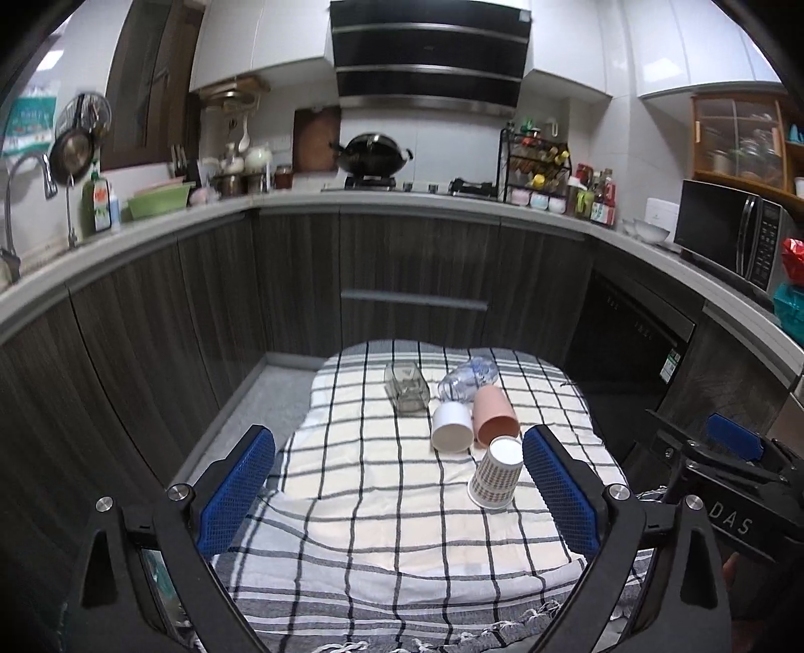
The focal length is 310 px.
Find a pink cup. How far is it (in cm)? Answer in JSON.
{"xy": [492, 411], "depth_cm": 47.3}
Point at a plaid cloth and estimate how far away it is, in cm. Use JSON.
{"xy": [364, 543], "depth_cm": 32.8}
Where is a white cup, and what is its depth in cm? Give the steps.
Position in the image: (453, 434)
Edge pixels: (432, 427), (472, 427)
Apparent size = 472 − 432 = 40 px
True size ≈ 6.1 cm
Depth = focal length × true size / apparent size = 310 × 6.1 / 40 = 47.3 cm
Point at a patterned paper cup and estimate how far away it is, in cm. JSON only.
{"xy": [492, 483], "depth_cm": 36.5}
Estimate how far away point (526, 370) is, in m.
0.696
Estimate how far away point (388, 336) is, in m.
1.301
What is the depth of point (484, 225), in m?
1.036
